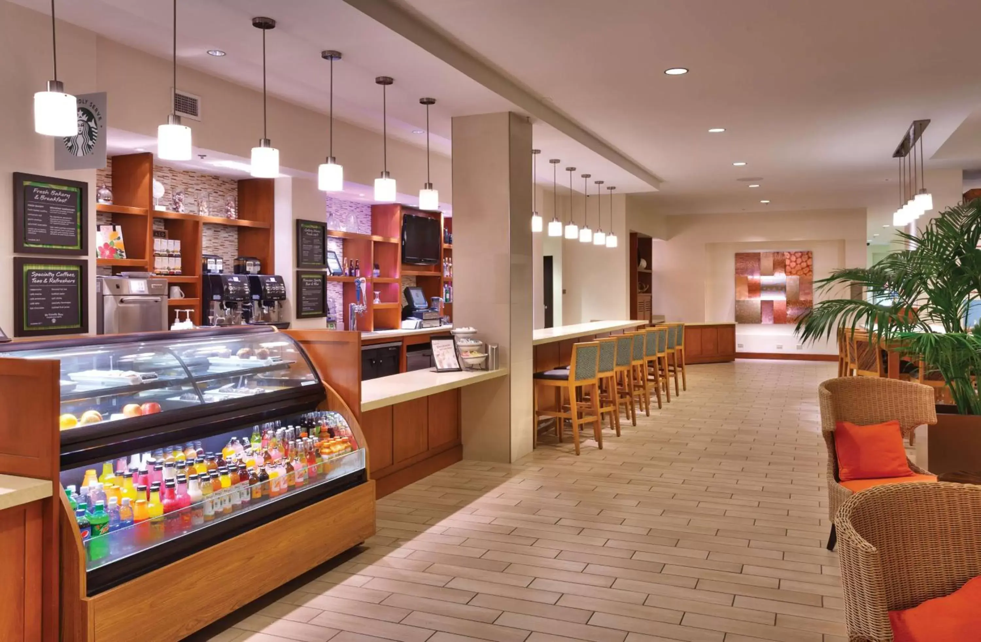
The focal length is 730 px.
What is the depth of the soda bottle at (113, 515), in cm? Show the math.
Edges: (111, 496), (115, 530)
True size ≈ 12.6 cm
Apparent size = √((115 − 111)² + (530 − 496)²) = 34 px
Distance from the camera = focal length × true size / apparent size = 730 × 12.6 / 34 = 270.5 cm
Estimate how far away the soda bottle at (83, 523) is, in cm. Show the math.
Edges: (79, 503), (89, 538)
True size ≈ 13.0 cm
Apparent size = √((89 − 79)² + (538 − 503)²) = 36 px
Distance from the camera = focal length × true size / apparent size = 730 × 13.0 / 36 = 263.6 cm
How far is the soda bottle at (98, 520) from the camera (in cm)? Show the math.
Edges: (98, 500), (100, 535)
True size ≈ 12.8 cm
Apparent size = √((100 − 98)² + (535 − 500)²) = 35 px
Distance from the camera = focal length × true size / apparent size = 730 × 12.8 / 35 = 267.0 cm
